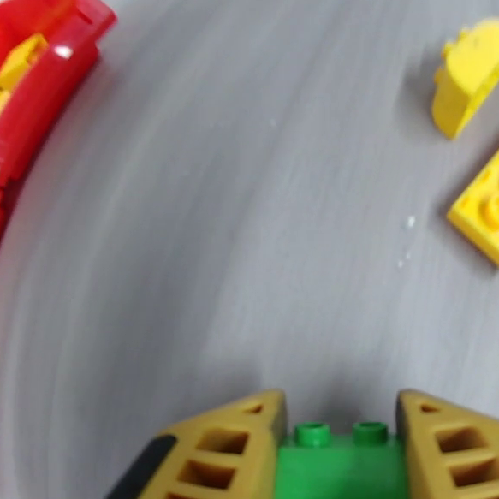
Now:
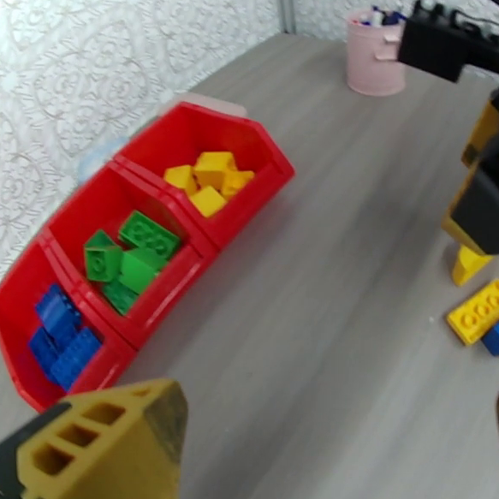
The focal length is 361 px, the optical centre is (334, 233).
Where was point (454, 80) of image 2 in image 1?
moved
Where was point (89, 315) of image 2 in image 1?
out of view
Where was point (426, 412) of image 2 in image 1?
hidden
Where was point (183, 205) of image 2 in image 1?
out of view
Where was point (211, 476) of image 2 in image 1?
out of view
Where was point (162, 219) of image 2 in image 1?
out of view
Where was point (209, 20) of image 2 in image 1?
out of view
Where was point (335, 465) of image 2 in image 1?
out of view
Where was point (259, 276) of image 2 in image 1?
[67, 206]
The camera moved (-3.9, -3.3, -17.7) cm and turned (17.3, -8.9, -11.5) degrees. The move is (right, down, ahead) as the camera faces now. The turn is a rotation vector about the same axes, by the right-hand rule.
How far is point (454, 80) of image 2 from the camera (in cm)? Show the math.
Match in image 1: it moved, so can't triangulate
Estimated depth ~ 18.9 cm
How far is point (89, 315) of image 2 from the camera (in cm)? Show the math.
Match in image 1: out of view, so can't triangulate
Estimated depth ~ 23.8 cm
